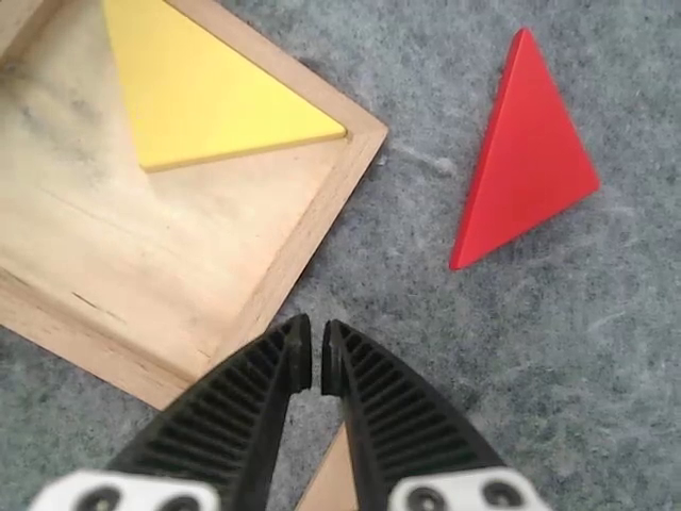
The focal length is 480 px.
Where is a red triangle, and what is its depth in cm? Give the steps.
Position in the image: (527, 161)
Edges: (481, 146), (599, 180)
Size in the image = sqrt((599 - 481)^2 + (180 - 146)^2) = 123 px
Real size ≈ 4.9 cm
Distance = focal length * real size / size in the image = 480 * 4.9 / 123 = 19.1 cm
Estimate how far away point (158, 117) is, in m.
0.160
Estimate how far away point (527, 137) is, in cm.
18.4
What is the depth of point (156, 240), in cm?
16.2
